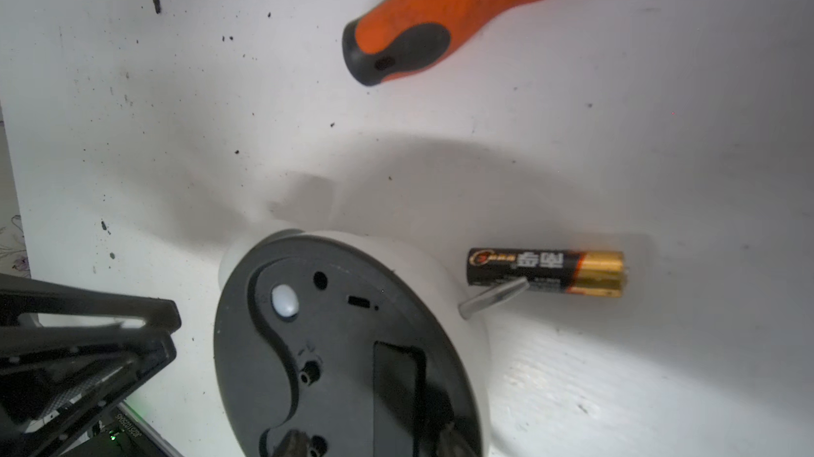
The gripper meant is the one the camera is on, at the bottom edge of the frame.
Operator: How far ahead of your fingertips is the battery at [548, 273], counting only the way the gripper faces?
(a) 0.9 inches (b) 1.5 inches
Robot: b
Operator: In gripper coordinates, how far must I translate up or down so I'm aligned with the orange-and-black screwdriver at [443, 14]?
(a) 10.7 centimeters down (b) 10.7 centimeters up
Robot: b
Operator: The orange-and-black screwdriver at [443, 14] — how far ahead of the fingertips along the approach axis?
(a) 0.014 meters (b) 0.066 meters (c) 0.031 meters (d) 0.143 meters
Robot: b
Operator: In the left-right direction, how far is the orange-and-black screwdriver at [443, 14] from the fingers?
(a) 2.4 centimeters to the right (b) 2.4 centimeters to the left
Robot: a
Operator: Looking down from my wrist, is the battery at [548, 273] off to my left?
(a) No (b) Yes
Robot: a
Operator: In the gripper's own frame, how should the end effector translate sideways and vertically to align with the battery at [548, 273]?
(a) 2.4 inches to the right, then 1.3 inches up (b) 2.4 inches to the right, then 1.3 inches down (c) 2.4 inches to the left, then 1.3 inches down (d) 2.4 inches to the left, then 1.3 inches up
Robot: a
